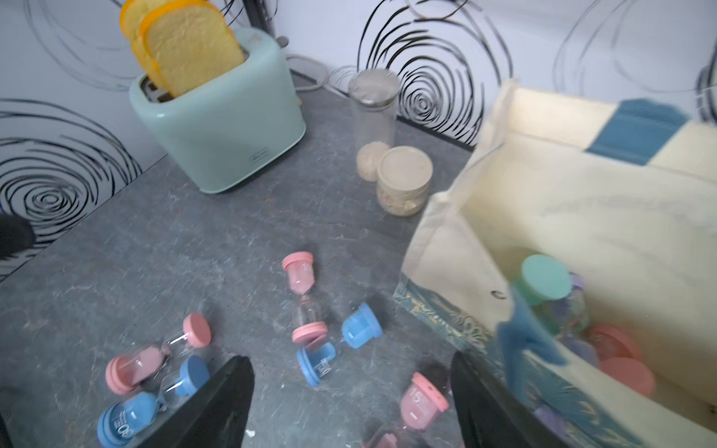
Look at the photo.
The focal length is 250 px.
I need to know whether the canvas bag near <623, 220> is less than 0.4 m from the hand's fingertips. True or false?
true
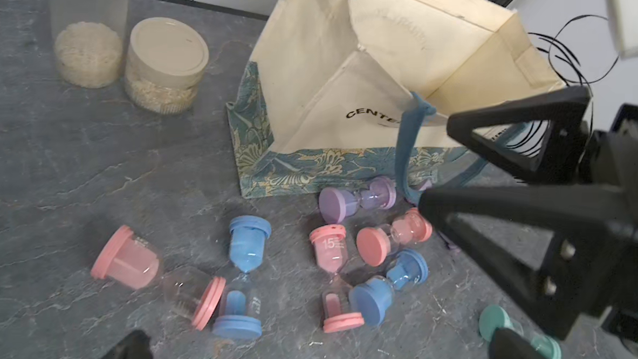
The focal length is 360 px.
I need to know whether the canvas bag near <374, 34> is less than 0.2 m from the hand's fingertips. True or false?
false
